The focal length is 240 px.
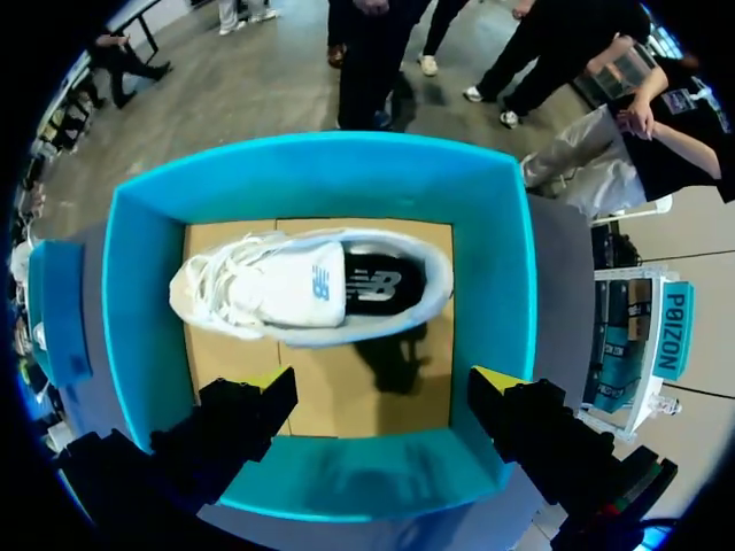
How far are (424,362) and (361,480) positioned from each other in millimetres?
157

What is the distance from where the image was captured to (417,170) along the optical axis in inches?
6.86

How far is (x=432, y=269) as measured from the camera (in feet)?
0.535

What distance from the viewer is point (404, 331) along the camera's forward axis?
0.275m

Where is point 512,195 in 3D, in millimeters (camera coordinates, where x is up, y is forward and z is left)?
(67, 159, -100)

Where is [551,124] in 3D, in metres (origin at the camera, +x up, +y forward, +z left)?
(1.260, 1.264, -1.344)

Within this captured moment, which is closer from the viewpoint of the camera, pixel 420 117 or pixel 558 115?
pixel 420 117

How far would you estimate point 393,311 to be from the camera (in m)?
0.227

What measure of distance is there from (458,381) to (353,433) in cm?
14.8

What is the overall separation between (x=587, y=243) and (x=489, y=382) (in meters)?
0.432

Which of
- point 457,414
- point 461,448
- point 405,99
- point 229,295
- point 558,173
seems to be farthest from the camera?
point 405,99

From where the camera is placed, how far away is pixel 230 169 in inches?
5.72

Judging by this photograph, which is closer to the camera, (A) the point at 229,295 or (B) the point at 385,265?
(A) the point at 229,295

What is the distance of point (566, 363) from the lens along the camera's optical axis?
12.39 inches

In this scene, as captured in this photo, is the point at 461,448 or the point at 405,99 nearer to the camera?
the point at 461,448

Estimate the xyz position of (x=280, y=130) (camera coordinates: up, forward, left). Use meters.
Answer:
(0.812, 1.021, 0.549)

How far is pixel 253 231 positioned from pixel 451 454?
34.8cm

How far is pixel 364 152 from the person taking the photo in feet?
0.494

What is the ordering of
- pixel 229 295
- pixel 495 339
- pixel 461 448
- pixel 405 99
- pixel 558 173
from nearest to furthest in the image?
pixel 229 295 < pixel 495 339 < pixel 461 448 < pixel 558 173 < pixel 405 99

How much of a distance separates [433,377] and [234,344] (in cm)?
24.8

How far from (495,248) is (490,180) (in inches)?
2.32

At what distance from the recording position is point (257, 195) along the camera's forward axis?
0.196m

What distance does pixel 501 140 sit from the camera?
3.883 feet
